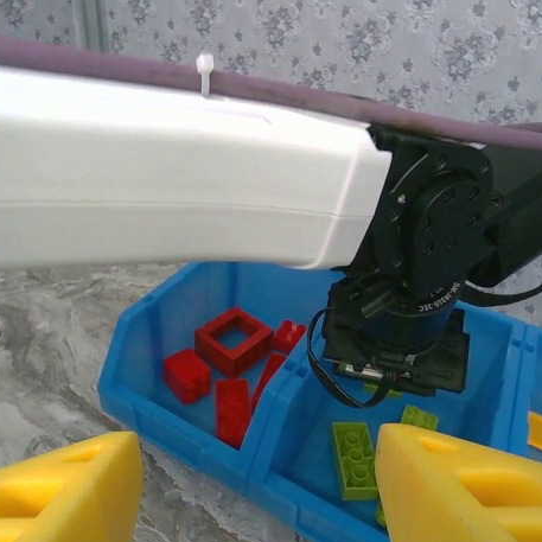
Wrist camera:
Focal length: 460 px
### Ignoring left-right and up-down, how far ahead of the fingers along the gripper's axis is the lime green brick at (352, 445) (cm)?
22.9

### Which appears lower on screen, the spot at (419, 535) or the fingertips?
the spot at (419, 535)

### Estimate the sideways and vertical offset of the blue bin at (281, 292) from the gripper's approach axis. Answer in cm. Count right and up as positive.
(3.3, -17.3)

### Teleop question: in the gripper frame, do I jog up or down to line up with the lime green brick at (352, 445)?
down

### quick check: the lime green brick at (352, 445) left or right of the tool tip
right

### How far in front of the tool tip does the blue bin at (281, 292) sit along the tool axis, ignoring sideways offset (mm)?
403

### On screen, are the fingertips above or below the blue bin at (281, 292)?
below

